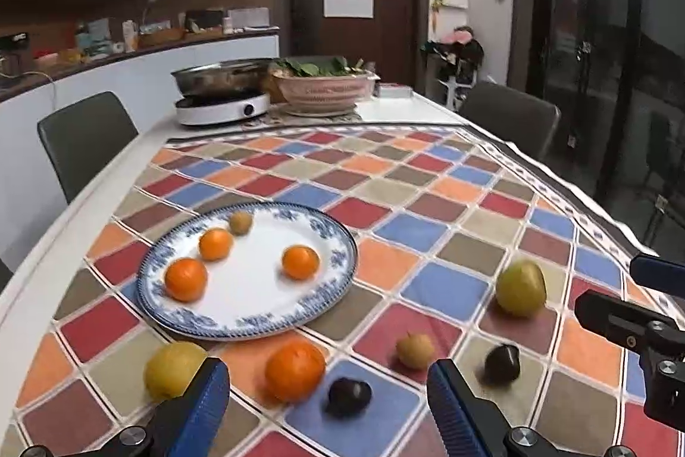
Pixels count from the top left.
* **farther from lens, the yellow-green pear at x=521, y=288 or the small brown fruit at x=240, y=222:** small brown fruit
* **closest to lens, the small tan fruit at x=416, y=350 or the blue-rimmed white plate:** small tan fruit
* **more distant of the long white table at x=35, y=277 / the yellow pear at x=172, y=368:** long white table
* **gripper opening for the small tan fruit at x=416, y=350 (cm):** 2.9
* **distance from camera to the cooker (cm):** 79.2
